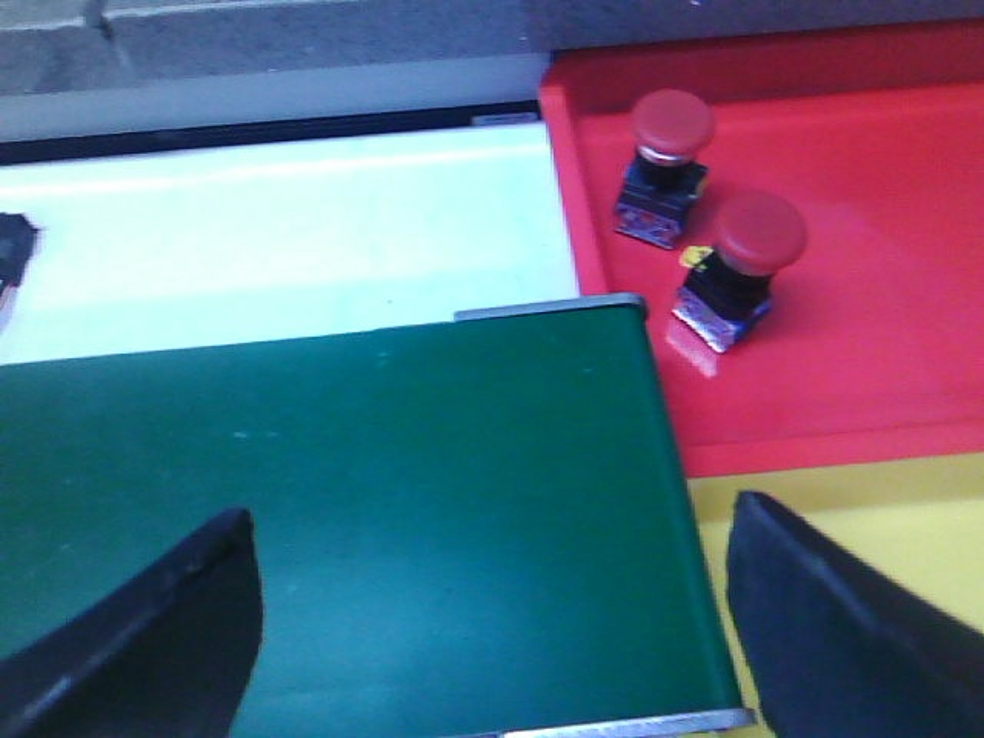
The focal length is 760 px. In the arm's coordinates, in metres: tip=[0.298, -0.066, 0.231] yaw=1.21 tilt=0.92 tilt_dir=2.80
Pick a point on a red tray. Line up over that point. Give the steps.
Red tray: at (858, 123)
Going straight down, the gripper lands at: (518, 699)
Offset right in the picture ~ 0.204 m
Offset up in the picture ~ 0.309 m
Picture right, in the arm's axes = (cos(yaw), sin(yaw)) = (cos(1.21), sin(1.21)) = (0.353, 0.936)
Picture up, in the arm's axes = (-sin(yaw), cos(yaw)) = (-0.936, 0.353)
Move = offset right * picture right + offset up * picture up = 0.204 * (0.353, 0.936) + 0.309 * (-0.936, 0.353) = (-0.217, 0.300) m
New position = tip + move = (0.298, -0.066) + (-0.217, 0.300) = (0.081, 0.234) m
Distance to move = sqrt((-0.217)**2 + 0.300**2) = 0.370 m
Lined up before moving (within 0.02 m)? 0.370 >= 0.02, so no
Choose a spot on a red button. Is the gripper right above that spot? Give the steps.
Red button: at (760, 226)
Going straight down, the gripper lands at: (518, 699)
Offset right in the picture ~ 0.104 m
Offset up in the picture ~ 0.174 m
Picture right, in the arm's axes = (cos(yaw), sin(yaw)) = (cos(1.21), sin(1.21)) = (0.353, 0.936)
Picture up, in the arm's axes = (-sin(yaw), cos(yaw)) = (-0.936, 0.353)
Move = offset right * picture right + offset up * picture up = 0.104 * (0.353, 0.936) + 0.174 * (-0.936, 0.353) = (-0.126, 0.159) m
New position = tip + move = (0.298, -0.066) + (-0.126, 0.159) = (0.172, 0.093) m
Distance to move = sqrt((-0.126)**2 + 0.159**2) = 0.203 m
Lined up (within 0.02 m)? 0.203 >= 0.02, so no
